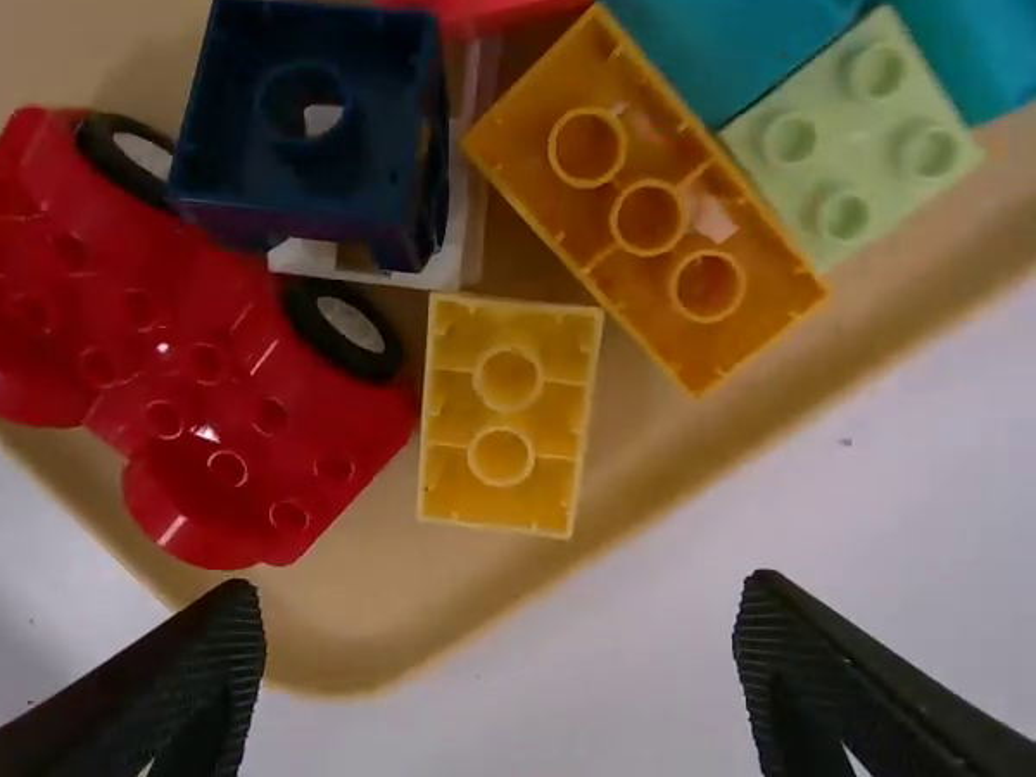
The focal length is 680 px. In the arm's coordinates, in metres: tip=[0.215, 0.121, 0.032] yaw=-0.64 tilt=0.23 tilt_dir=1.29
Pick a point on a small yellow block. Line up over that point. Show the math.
Small yellow block: at (508, 413)
Going straight down, the gripper lands at: (517, 491)
Error right in the picture ≈ -0.002 m
Error up in the picture ≈ 0.016 m
Picture right, in the arm's axes = (cos(yaw), sin(yaw)) = (cos(-0.64), sin(-0.64)) = (0.802, -0.597)
Picture up, in the arm's axes = (-sin(yaw), cos(yaw)) = (0.597, 0.802)
Move = error right * picture right + error up * picture up = -0.002 * (0.802, -0.597) + 0.016 * (0.597, 0.802) = (0.008, 0.014) m
Goal = tip + move = (0.215, 0.121) + (0.008, 0.014) = (0.223, 0.135) m
Length of the move = sqrt(0.008^2 + 0.014^2) = 0.016 m
Already lined up (within 0.02 m)? 0.016 < 0.02, so yes
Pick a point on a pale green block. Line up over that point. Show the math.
Pale green block: at (872, 114)
Going straight down, the gripper lands at: (517, 491)
Error right in the picture ≈ 0.058 m
Error up in the picture ≈ 0.071 m
Picture right, in the arm's axes = (cos(yaw), sin(yaw)) = (cos(-0.64), sin(-0.64)) = (0.802, -0.597)
Picture up, in the arm's axes = (-sin(yaw), cos(yaw)) = (0.597, 0.802)
Move = error right * picture right + error up * picture up = 0.058 * (0.802, -0.597) + 0.071 * (0.597, 0.802) = (0.089, 0.022) m
Goal = tip + move = (0.215, 0.121) + (0.089, 0.022) = (0.304, 0.143) m
Length of the move = sqrt(0.089^2 + 0.022^2) = 0.092 m
Already lined up (within 0.02 m)? 0.092 >= 0.02, so no
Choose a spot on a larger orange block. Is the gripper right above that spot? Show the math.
Larger orange block: at (655, 175)
Going straight down, the gripper lands at: (517, 491)
Error right in the picture ≈ 0.024 m
Error up in the picture ≈ 0.062 m
Picture right, in the arm's axes = (cos(yaw), sin(yaw)) = (cos(-0.64), sin(-0.64)) = (0.802, -0.597)
Picture up, in the arm's axes = (-sin(yaw), cos(yaw)) = (0.597, 0.802)
Move = error right * picture right + error up * picture up = 0.024 * (0.802, -0.597) + 0.062 * (0.597, 0.802) = (0.056, 0.035) m
Goal = tip + move = (0.215, 0.121) + (0.056, 0.035) = (0.271, 0.156) m
Length of the move = sqrt(0.056^2 + 0.035^2) = 0.066 m
Lined up (within 0.02 m)? 0.066 >= 0.02, so no
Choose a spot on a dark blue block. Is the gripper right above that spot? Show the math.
Dark blue block: at (240, 206)
Going straight down, the gripper lands at: (517, 491)
Error right in the picture ≈ -0.037 m
Error up in the picture ≈ 0.056 m
Picture right, in the arm's axes = (cos(yaw), sin(yaw)) = (cos(-0.64), sin(-0.64)) = (0.802, -0.597)
Picture up, in the arm's axes = (-sin(yaw), cos(yaw)) = (0.597, 0.802)
Move = error right * picture right + error up * picture up = -0.037 * (0.802, -0.597) + 0.056 * (0.597, 0.802) = (0.004, 0.067) m
Goal = tip + move = (0.215, 0.121) + (0.004, 0.067) = (0.219, 0.188) m
Length of the move = sqrt(0.004^2 + 0.067^2) = 0.067 m
Lined up (within 0.02 m)? 0.067 >= 0.02, so no
